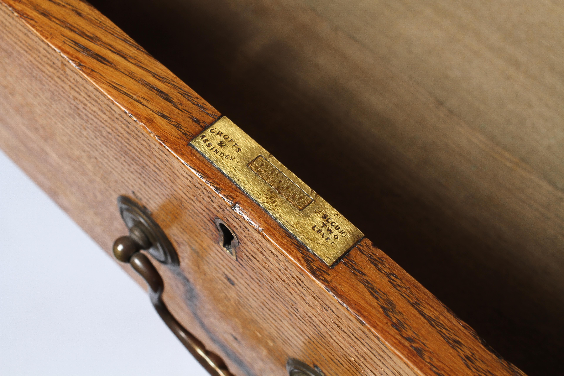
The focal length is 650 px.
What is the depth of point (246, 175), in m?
0.203
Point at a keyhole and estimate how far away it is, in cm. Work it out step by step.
Location: (227, 238)
Edges: (217, 218), (236, 259)
Apparent span = sqrt((236 - 217)^2 + (259 - 218)^2) = 45 px
Actual span ≈ 1.5 cm
Distance from the camera = focal length * actual span / apparent span = 650 * 1.5 / 45 = 21.7 cm
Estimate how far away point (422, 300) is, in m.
0.193
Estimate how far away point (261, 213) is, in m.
0.198
